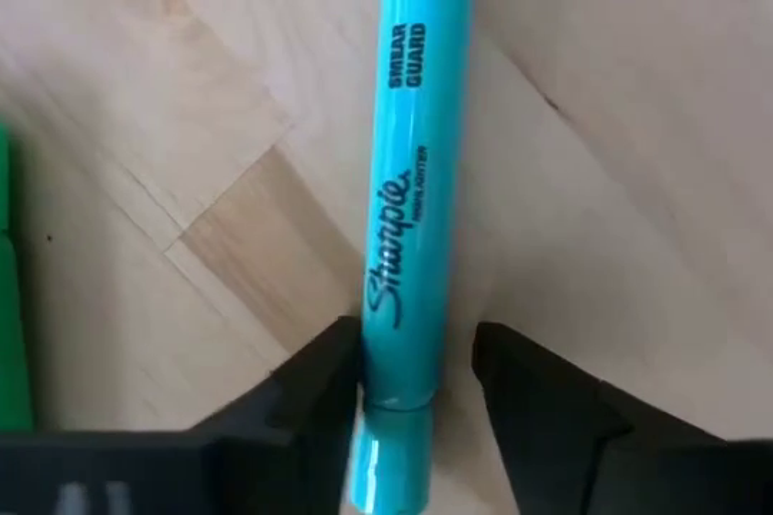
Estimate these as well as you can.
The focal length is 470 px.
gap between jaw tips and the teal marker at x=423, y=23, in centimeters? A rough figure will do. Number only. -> 7
